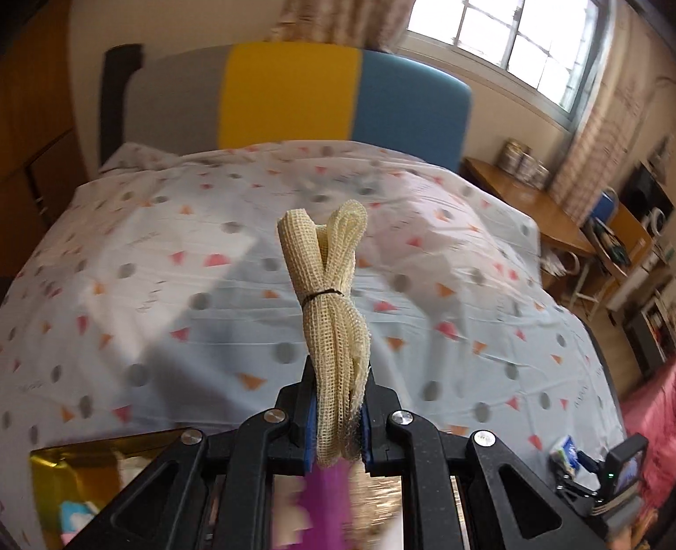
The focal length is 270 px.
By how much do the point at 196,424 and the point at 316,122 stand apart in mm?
752

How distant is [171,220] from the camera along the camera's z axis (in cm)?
40.7

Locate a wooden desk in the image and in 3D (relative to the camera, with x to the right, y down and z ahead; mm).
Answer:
(528, 205), at (732, -282, 834)

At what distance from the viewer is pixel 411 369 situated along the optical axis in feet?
1.092

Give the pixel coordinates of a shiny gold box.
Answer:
[82,470]

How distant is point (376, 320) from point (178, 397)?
0.936 feet

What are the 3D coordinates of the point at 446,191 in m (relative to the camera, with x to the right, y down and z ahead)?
(0.270, -0.211, 0.616)

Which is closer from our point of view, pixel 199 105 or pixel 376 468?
pixel 376 468

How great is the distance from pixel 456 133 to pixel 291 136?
0.512 m

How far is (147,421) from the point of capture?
222 mm

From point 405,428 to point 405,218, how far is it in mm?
475

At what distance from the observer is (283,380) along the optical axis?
0.303 meters

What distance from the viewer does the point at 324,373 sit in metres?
0.088

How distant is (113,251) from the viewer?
0.345 meters

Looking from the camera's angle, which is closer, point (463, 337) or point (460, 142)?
point (463, 337)

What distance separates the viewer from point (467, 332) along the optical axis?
35.7cm

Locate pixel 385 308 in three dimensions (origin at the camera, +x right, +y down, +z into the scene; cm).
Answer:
(7.2, 5.0, 40.4)

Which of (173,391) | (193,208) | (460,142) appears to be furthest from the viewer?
(460,142)

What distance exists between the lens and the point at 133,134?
1.996 ft
